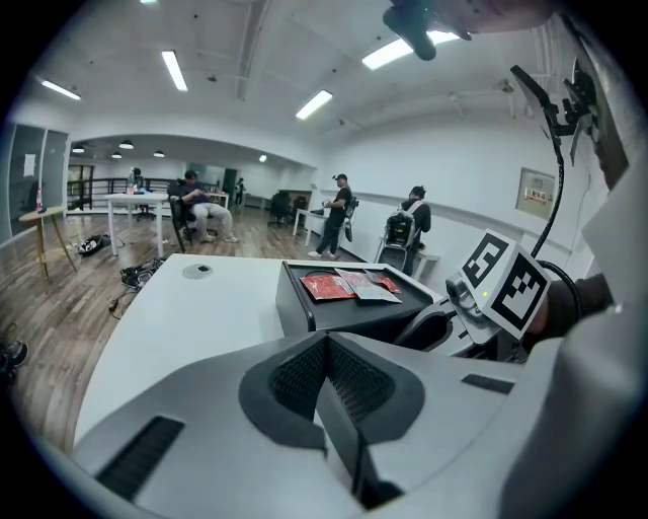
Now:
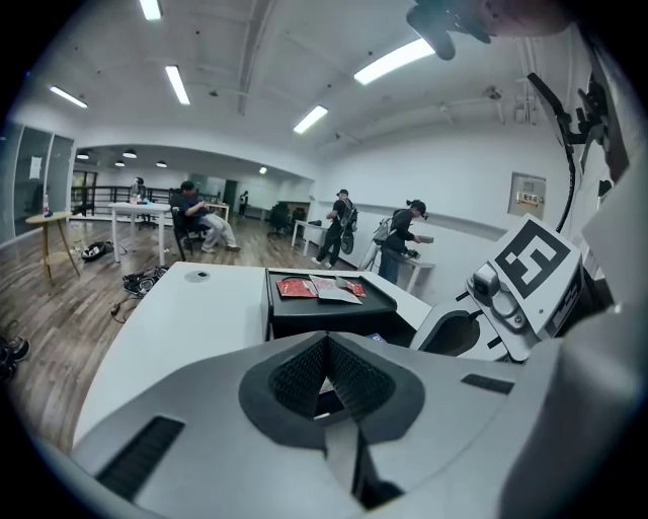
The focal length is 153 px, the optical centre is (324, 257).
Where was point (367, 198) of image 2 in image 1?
[370, 187]
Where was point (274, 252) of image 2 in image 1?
[276, 242]
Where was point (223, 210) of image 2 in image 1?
[222, 199]
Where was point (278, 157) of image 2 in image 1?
[280, 144]
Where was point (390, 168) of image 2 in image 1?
[396, 157]
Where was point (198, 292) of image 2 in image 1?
[200, 287]
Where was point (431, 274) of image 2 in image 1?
[436, 266]
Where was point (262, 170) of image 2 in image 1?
[262, 158]
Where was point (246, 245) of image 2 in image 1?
[247, 235]
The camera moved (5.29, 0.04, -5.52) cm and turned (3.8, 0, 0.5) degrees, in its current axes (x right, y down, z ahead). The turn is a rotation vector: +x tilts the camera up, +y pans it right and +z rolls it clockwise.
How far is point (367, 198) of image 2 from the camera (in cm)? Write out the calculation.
Match in image 1: (370, 187)
Lens distortion: small
With the camera's turn undone = (370, 187) rotated by (-3.8, 0, -0.5) degrees = (368, 199)
Disparity in x = 368 − 367 = 1 px, too small to triangulate
Depth ≈ 300.4 cm
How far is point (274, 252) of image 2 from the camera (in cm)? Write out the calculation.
Match in image 1: (276, 242)
Lens distortion: small
With the camera's turn undone = (276, 242) rotated by (-3.8, 0, -0.5) degrees = (276, 253)
Disparity in x = 276 − 274 = 2 px, too small to triangulate
Depth ≈ 313.5 cm
